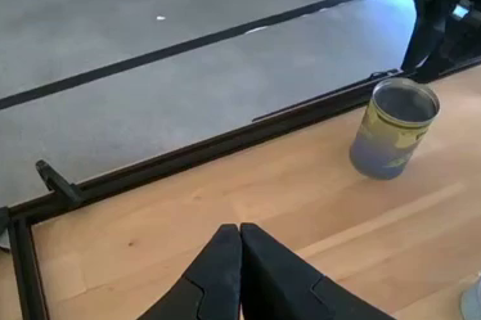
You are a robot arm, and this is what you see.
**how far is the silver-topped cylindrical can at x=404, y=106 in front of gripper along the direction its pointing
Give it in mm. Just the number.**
347

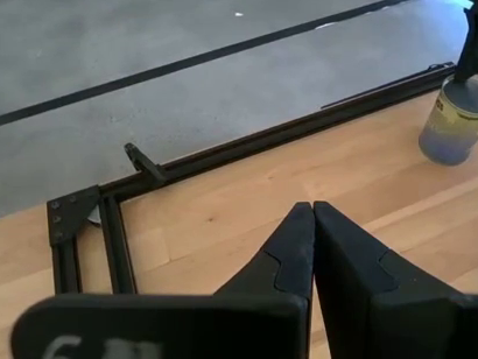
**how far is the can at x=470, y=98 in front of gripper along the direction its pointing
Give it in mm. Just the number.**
335

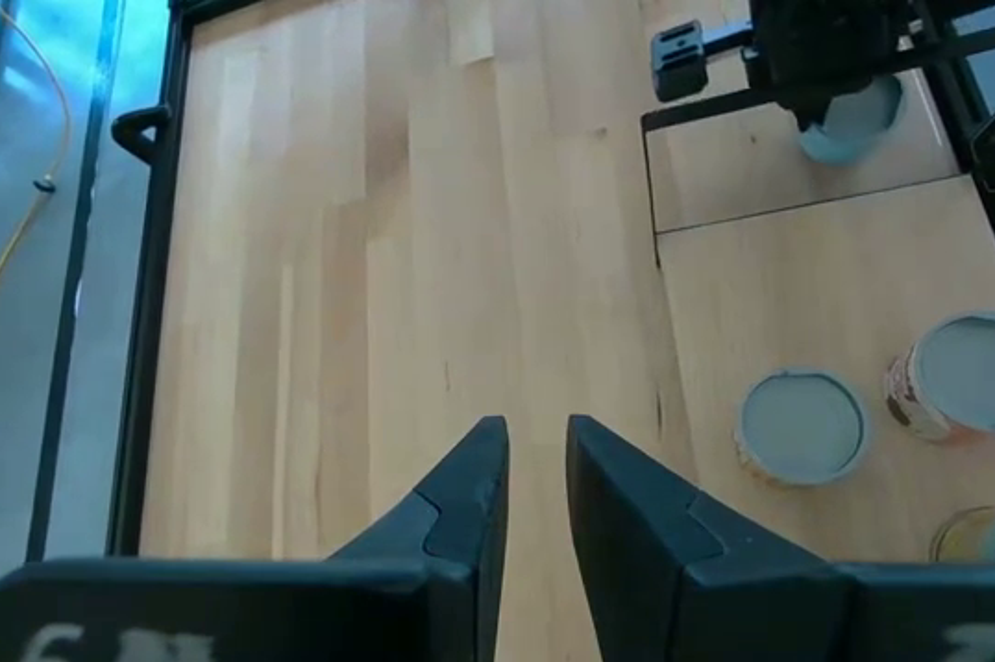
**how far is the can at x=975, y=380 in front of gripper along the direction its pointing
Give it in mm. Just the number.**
183

